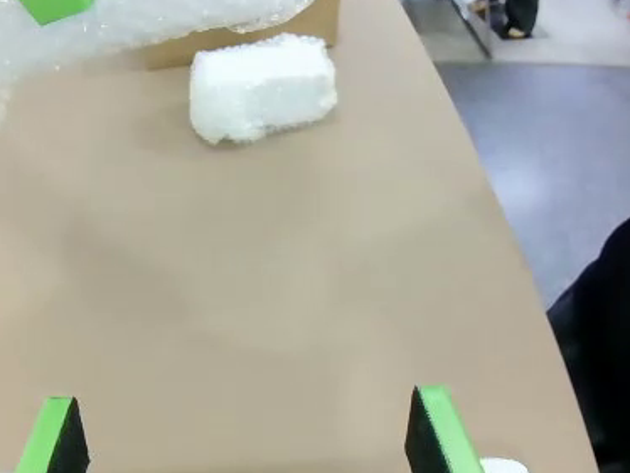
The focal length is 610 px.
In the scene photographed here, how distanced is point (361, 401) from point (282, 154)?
0.905 ft

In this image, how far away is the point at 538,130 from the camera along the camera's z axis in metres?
2.080

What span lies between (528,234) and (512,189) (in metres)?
0.175

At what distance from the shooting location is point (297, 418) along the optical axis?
18.28 inches

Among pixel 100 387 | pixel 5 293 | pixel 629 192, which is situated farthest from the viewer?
pixel 629 192

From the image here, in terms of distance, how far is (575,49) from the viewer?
243.5 cm

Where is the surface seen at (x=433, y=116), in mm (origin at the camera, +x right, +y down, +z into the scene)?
(138, -136, 687)

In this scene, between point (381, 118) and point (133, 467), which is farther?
point (381, 118)

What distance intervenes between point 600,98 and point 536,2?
469mm

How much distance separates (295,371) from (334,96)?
302 millimetres

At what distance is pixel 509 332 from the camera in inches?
20.71

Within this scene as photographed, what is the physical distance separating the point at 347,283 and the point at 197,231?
0.483 feet

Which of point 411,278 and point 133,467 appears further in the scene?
point 411,278

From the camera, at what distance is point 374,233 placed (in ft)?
1.907

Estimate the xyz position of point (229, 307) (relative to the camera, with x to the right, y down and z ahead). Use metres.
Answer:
(-0.072, 0.061, 0.519)

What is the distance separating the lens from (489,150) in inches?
78.19

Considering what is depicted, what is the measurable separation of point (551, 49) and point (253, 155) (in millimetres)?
2190

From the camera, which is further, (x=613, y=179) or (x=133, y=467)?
(x=613, y=179)

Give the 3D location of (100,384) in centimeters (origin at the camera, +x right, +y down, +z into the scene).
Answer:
(-17.1, 12.0, 46.4)

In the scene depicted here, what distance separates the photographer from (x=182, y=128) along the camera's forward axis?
2.122ft

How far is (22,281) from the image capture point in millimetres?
514

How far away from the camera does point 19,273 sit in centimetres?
51.8

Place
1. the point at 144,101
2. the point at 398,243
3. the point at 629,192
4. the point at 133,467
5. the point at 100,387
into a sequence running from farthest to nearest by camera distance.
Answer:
the point at 629,192
the point at 144,101
the point at 398,243
the point at 100,387
the point at 133,467
